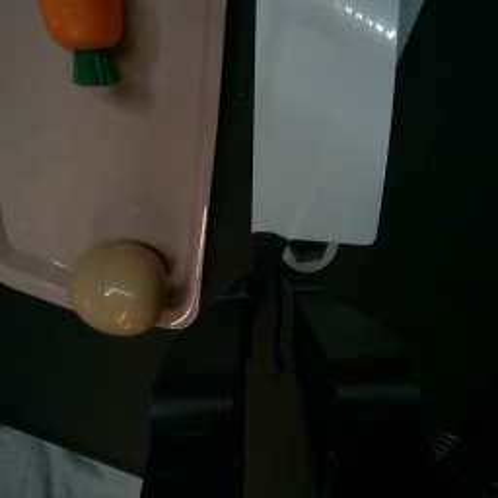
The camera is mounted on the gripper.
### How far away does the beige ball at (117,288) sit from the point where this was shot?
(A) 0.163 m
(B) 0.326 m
(A)

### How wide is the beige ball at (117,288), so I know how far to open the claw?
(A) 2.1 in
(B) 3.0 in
(A)

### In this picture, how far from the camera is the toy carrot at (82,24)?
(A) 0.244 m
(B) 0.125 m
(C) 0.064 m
(B)

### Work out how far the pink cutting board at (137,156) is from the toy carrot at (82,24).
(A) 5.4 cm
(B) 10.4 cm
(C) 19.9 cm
(A)

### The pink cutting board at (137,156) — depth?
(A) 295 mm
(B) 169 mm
(B)

